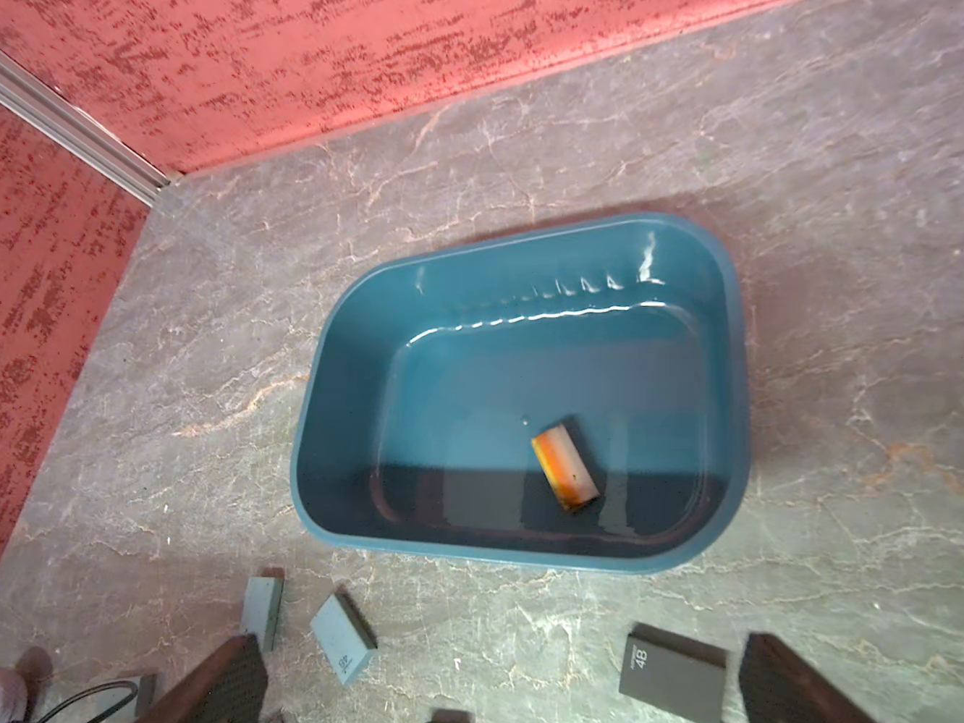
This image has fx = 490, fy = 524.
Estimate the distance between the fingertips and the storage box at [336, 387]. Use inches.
My estimate: 9.9 inches.

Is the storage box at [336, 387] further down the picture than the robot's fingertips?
No.

